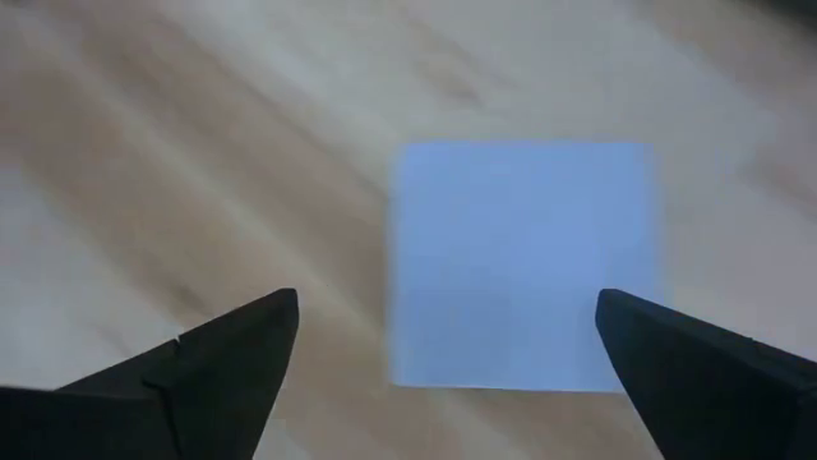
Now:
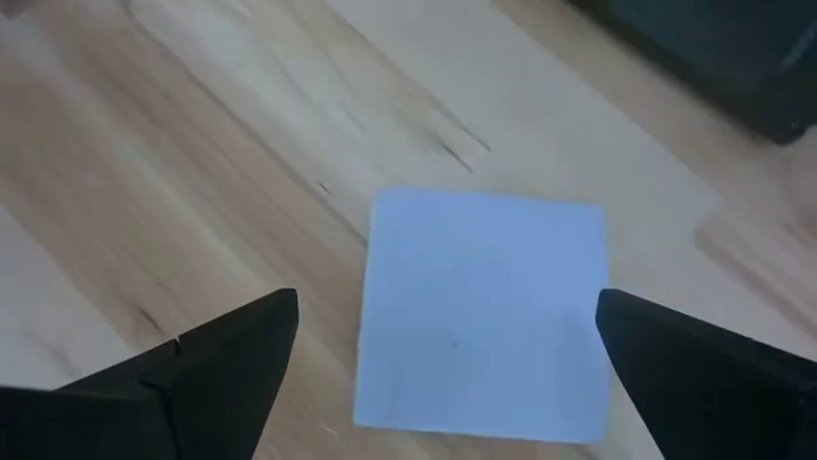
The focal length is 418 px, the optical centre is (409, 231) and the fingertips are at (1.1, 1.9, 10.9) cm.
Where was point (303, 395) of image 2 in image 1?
[341, 359]
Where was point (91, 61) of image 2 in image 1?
[98, 44]
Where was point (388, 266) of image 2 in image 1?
[413, 224]
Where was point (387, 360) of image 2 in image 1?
[420, 321]
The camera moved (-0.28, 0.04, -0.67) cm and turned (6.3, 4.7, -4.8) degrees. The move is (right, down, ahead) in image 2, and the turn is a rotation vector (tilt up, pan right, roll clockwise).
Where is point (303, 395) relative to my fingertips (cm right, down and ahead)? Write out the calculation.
Match in image 1: (341, 359)
Lens distortion: small
Without the rotation = (341, 359) rotated by (-6.3, -4.7, 4.8) degrees = (288, 406)
Parallax in x = 288 - 303 = -15 px
Pixels from centre = 288 - 409 = -121 px
Depth = (focal length * move right - pixels from centre * move ahead) / parallax = (418 * (-0.28) - (-121) * (-0.67)) / (-15) = (-117.04 - 81.07) / (-15) = -198.11 / (-15) = 13.2 cm
Right of the camera = (x - centre x) * depth / focal length = (303 - 409) * 13.2 / 418 = -3.3 cm
Down from the camera = (y - centre y) * depth / focal length = (395 - 231) * 13.2 / 418 = 5.2 cm
From the fingertips = (right, down, depth) - fingertips = (-3.3, 5.2, 13.2) - (1.1, 1.9, 10.9) = (-4.4, 3.3, 2.3) cm
Between the fingers? no
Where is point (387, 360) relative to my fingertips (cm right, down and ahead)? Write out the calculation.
Match in image 1: (420, 321)
Lens distortion: small
Without the rotation = (420, 321) rotated by (-6.3, -4.7, 4.8) degrees = (376, 370)
Parallax in x = 376 - 387 = -11 px
Pixels from centre = 376 - 409 = -33 px
Depth = (focal length * move right - pixels from centre * move ahead) / parallax = (418 * (-0.28) - (-33) * (-0.67)) / (-11) = (-117.04 - 22.11) / (-11) = -139.15 / (-11) = 12.7 cm
Right of the camera = (x - centre x) * depth / focal length = (387 - 409) * 12.7 / 418 = -0.7 cm
Down from the camera = (y - centre y) * depth / focal length = (360 - 231) * 12.7 / 418 = 3.9 cm
From the fingertips = (right, down, depth) - fingertips = (-0.7, 3.9, 12.7) - (1.1, 1.9, 10.9) = (-1.8, 2.0, 1.8) cm
Between the fingers? no
